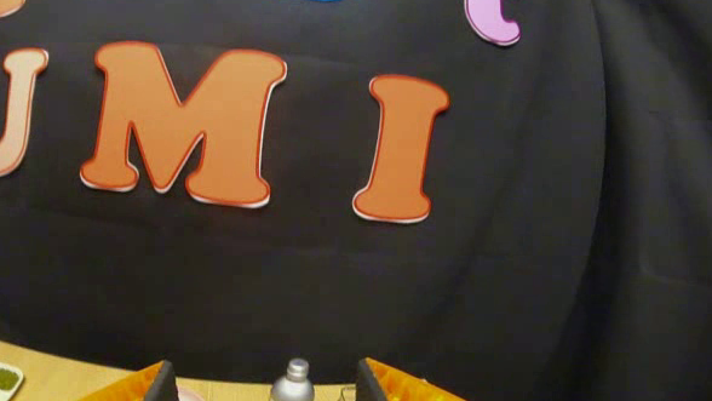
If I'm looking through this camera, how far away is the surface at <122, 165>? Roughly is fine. Approximately 63 cm
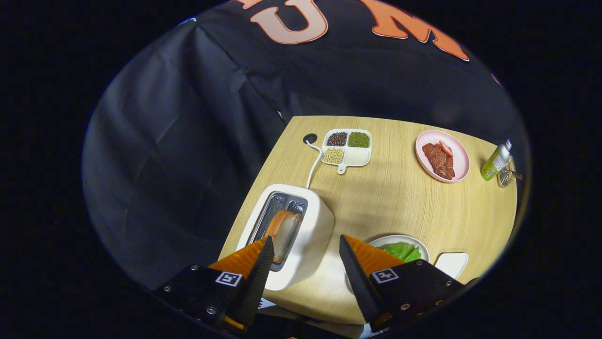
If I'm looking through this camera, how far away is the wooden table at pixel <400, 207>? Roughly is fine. Approximately 33 cm
